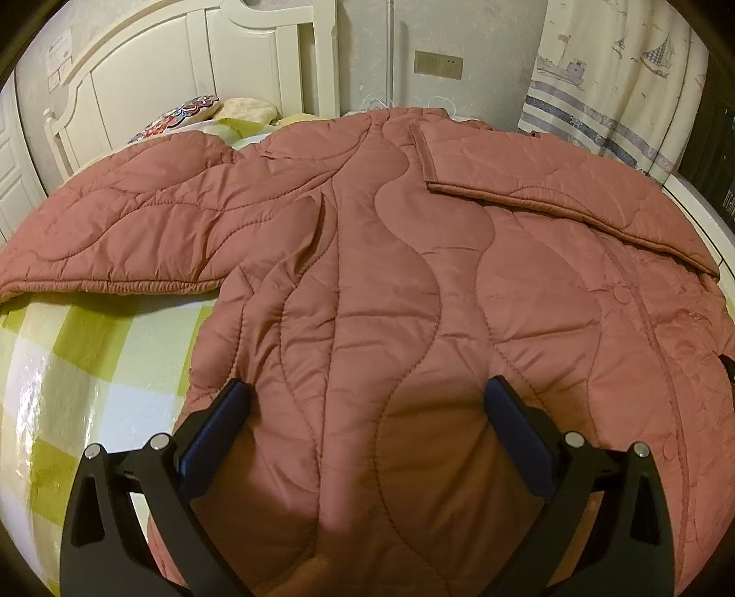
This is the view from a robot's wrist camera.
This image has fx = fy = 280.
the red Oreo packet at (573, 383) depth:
red Oreo packet not found
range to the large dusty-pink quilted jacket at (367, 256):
13 cm
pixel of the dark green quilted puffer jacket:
dark green quilted puffer jacket not found
